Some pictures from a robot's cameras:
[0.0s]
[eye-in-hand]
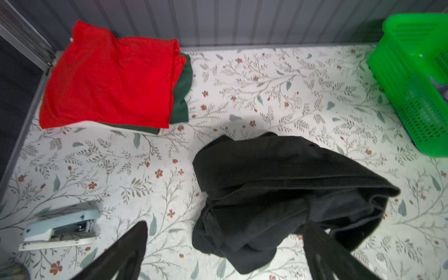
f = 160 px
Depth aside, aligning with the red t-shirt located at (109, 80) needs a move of 24.2cm to the left and 4.5cm up.
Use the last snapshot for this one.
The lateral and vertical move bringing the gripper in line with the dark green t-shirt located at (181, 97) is 9.7cm to the left and 0.5cm up.
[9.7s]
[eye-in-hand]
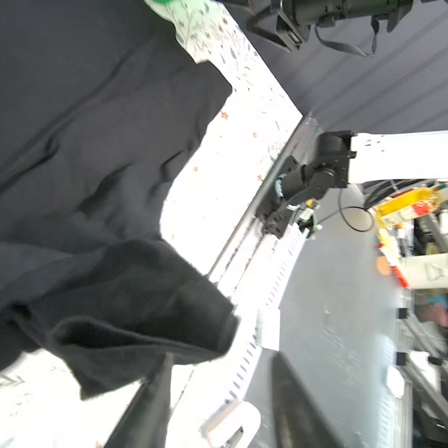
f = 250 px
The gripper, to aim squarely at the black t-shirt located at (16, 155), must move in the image up.
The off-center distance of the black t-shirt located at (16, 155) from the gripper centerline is 20.9cm to the left.
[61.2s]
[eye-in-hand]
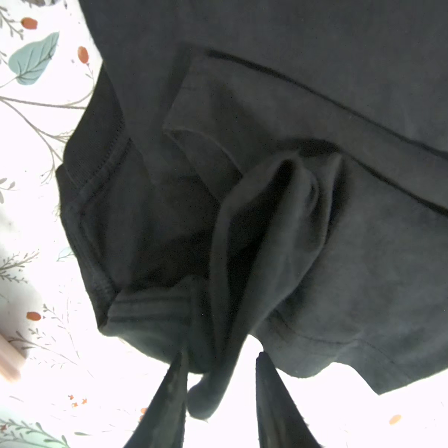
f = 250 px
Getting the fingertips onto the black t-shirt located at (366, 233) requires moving 6.4cm to the right, 3.6cm up and 3.4cm forward.
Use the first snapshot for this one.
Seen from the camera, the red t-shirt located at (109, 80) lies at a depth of 33.6cm.
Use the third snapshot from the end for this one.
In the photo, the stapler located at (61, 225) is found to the left of the gripper.
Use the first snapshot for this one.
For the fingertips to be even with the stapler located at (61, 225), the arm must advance 11.5cm.
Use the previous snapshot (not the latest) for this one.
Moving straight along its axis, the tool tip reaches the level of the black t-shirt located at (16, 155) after 20.6cm.
